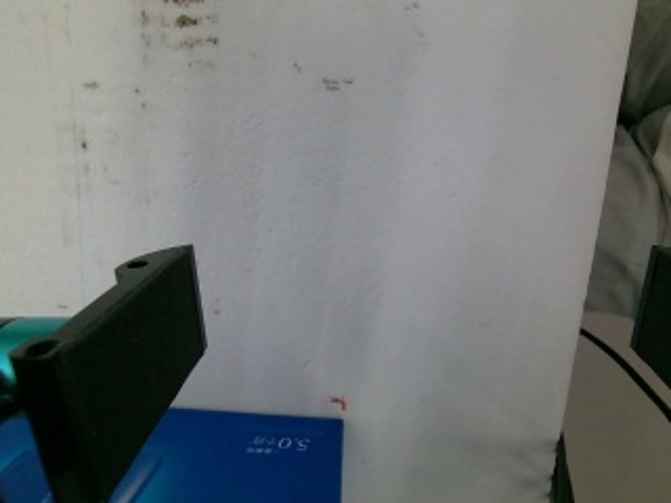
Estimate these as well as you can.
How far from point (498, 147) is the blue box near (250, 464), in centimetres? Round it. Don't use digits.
Twenty-two centimetres.

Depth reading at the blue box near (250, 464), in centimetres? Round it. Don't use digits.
Twenty-four centimetres.

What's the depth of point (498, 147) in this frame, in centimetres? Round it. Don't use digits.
Twenty-five centimetres.

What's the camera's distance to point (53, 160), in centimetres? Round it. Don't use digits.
Twenty-six centimetres.

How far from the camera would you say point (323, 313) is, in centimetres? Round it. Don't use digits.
Twenty-seven centimetres.

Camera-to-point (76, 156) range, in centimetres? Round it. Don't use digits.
Twenty-six centimetres.

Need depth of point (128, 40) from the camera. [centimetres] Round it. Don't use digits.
Twenty-five centimetres.

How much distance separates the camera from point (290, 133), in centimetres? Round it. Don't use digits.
Twenty-five centimetres.

